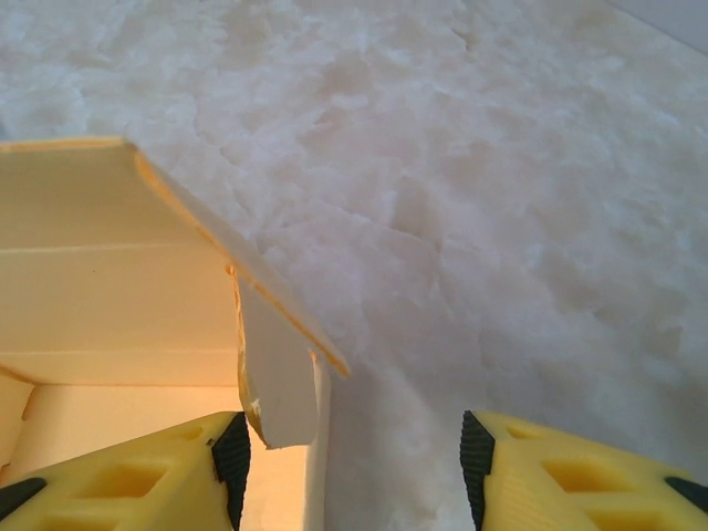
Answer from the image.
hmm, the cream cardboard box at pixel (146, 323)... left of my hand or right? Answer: Left.
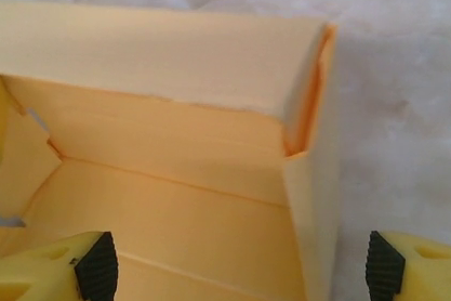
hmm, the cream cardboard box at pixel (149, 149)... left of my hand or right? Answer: Left.
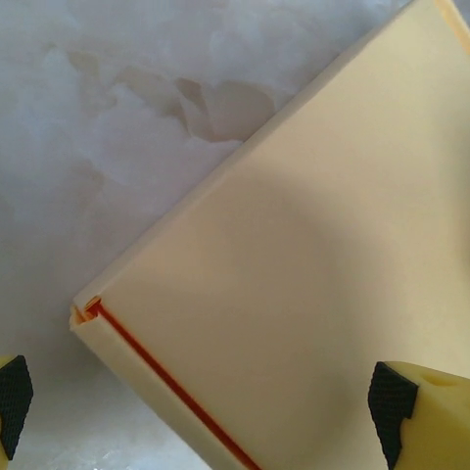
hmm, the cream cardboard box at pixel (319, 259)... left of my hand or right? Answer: Right.
